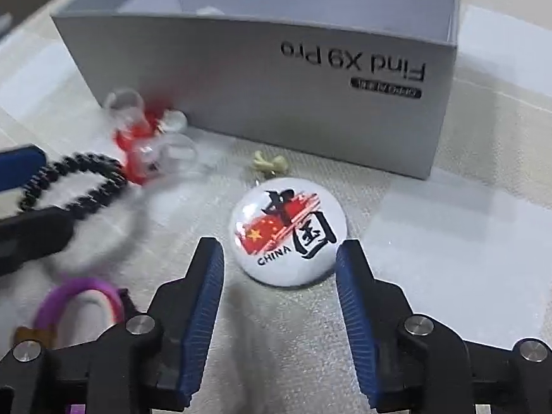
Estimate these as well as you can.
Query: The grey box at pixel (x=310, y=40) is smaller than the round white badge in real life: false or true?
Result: false
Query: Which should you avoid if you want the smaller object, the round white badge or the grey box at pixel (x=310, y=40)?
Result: the grey box
